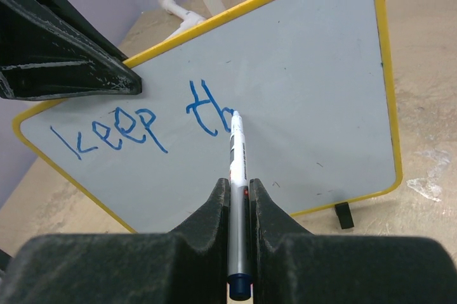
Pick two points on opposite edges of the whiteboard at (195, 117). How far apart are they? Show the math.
True size ~ 30.8 cm
Edges: (23, 141), (393, 90)
Size in pixels = sqrt((393 - 23)**2 + (141 - 90)**2) = 373 px
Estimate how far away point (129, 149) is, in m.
0.244
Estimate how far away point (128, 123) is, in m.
0.226
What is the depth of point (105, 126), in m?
0.230
